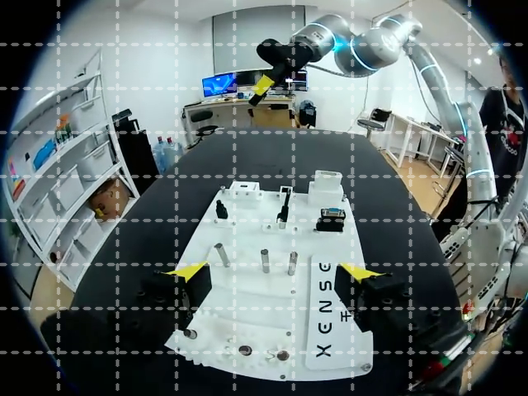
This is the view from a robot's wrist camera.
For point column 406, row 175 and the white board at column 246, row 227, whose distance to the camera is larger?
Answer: point column 406, row 175
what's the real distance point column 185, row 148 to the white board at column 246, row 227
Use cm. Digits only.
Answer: 261
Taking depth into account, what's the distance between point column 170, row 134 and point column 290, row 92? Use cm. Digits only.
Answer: 197
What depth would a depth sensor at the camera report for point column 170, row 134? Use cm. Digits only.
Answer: 200
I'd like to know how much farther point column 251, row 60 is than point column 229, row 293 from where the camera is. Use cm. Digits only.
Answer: 211
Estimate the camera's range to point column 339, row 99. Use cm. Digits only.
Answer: 230
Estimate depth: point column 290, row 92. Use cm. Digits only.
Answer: 242
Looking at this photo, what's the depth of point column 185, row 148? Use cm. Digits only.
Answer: 236
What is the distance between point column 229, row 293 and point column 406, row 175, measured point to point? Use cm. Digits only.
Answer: 255
